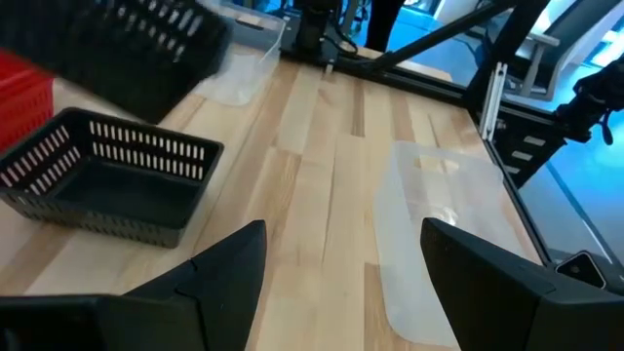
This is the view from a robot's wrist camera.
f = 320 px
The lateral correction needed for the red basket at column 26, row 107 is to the left.
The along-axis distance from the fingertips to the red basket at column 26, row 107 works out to 22.5 cm.
